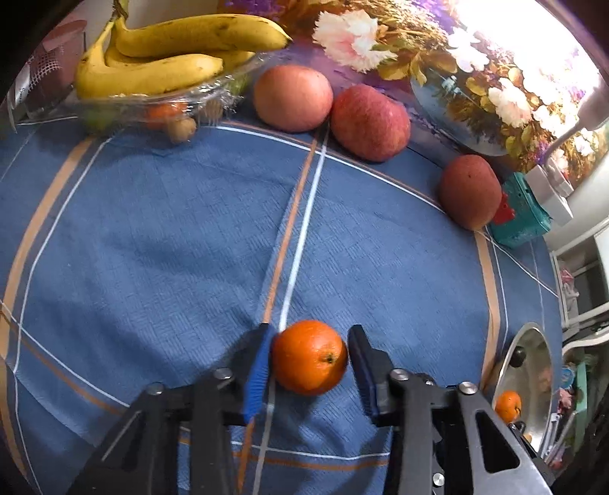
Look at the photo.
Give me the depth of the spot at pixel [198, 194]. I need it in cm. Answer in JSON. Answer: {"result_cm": 14.2}
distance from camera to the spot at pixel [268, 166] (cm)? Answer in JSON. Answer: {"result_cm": 16.6}
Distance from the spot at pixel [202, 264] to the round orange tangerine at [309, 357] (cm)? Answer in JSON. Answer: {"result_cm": 8.0}
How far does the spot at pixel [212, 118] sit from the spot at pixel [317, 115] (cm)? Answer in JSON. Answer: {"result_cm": 9.2}
